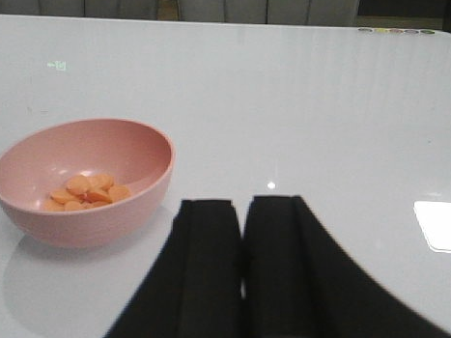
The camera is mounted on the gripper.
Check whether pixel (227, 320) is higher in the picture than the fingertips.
No.
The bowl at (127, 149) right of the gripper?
No
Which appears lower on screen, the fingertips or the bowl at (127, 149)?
In the picture, the fingertips appear lower than the bowl at (127, 149).
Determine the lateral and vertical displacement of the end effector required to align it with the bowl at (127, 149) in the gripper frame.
Move the gripper 0.096 meters to the left and 0.115 meters down.
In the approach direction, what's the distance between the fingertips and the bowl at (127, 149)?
The bowl at (127, 149) is 0.282 meters ahead.
